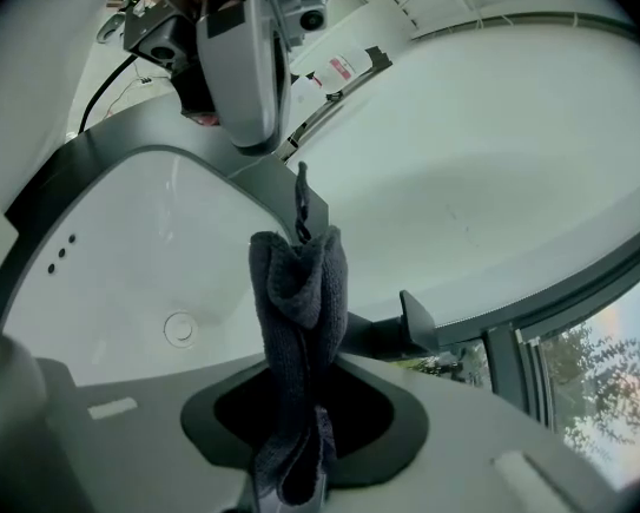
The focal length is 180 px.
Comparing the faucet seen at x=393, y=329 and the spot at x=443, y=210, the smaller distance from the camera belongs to the faucet seen at x=393, y=329.
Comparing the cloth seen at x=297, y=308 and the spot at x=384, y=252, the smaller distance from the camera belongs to the cloth seen at x=297, y=308.
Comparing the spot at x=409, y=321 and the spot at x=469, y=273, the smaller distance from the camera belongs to the spot at x=409, y=321.
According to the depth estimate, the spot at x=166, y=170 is 20 cm from the camera.
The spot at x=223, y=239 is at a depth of 25 cm.
